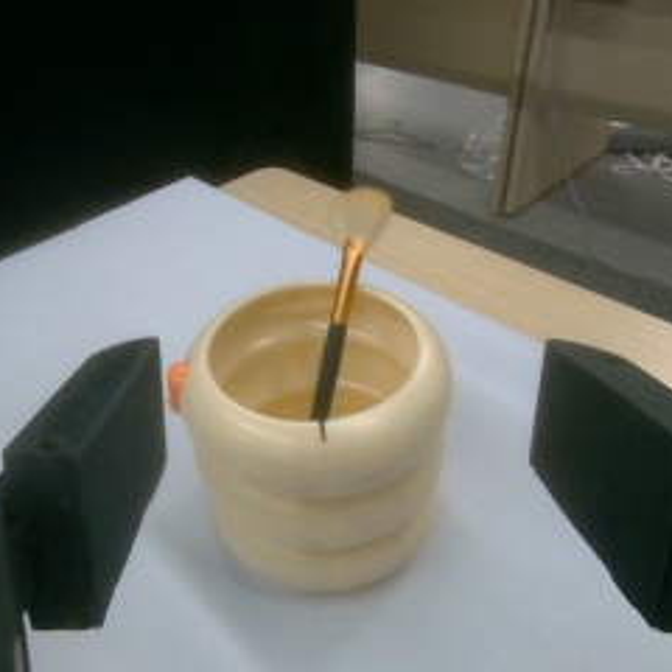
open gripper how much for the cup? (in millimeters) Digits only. 88
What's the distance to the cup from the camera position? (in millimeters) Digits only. 196
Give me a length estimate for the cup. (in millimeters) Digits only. 125
